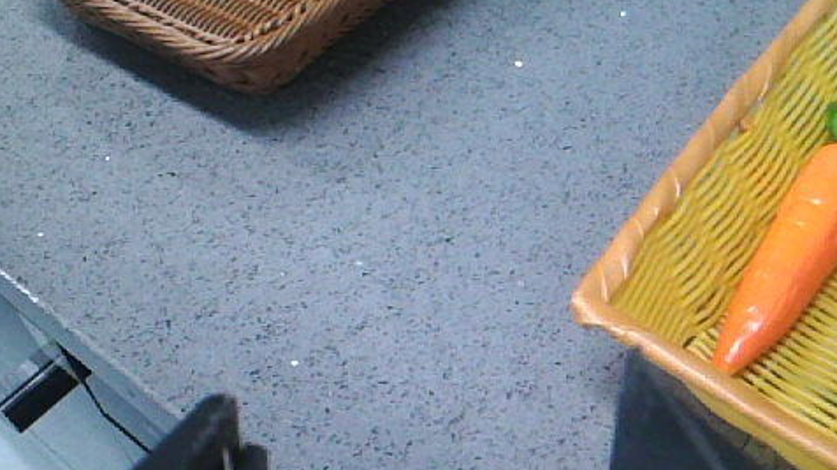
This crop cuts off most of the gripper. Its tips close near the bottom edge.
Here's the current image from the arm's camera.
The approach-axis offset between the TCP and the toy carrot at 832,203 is 27 cm.
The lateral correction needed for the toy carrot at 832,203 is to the right.
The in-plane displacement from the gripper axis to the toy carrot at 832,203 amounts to 18 cm to the right and 6 cm down.
